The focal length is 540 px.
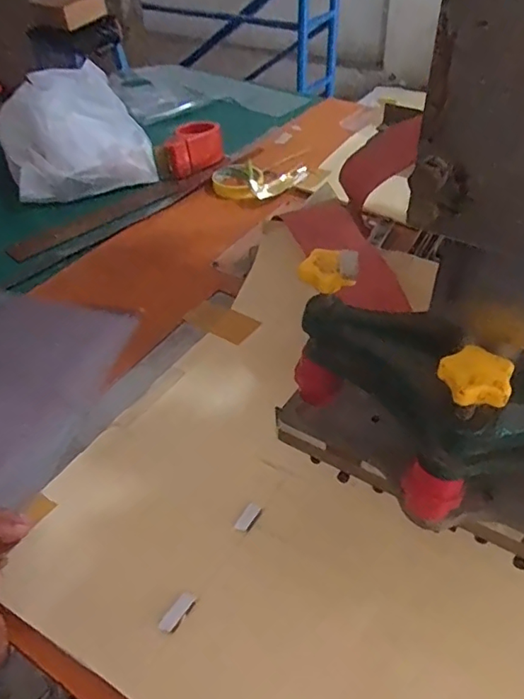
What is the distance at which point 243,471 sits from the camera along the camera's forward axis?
525mm

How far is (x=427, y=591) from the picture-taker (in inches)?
16.80

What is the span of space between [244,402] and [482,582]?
0.955 ft

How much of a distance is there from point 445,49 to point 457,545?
0.386 meters

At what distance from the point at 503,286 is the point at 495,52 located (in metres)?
0.107

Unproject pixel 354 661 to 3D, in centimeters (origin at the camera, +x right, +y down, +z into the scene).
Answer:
(7.0, 23.6, 39.9)

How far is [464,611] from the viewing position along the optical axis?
0.415 meters

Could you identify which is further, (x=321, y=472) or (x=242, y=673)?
(x=321, y=472)

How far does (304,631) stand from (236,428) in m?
0.211

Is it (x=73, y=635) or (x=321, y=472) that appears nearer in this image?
(x=73, y=635)

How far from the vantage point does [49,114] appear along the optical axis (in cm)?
94.9

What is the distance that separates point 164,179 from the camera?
102.3 cm

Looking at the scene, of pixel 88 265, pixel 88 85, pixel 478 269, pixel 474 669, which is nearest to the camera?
pixel 478 269

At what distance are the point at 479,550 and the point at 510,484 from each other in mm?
121

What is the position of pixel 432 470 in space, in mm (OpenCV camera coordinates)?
(106, 75, 327)

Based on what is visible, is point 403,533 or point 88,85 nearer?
point 403,533

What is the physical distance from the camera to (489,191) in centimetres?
22.8

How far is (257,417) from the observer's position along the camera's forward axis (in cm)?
57.4

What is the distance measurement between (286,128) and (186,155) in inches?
11.00

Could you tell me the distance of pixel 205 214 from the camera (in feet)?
3.081

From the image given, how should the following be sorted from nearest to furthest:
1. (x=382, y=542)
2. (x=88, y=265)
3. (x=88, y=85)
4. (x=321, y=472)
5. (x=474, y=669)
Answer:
(x=474, y=669)
(x=382, y=542)
(x=321, y=472)
(x=88, y=265)
(x=88, y=85)

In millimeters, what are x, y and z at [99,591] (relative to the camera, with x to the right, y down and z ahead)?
(-134, 200, 444)

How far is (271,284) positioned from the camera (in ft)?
2.283
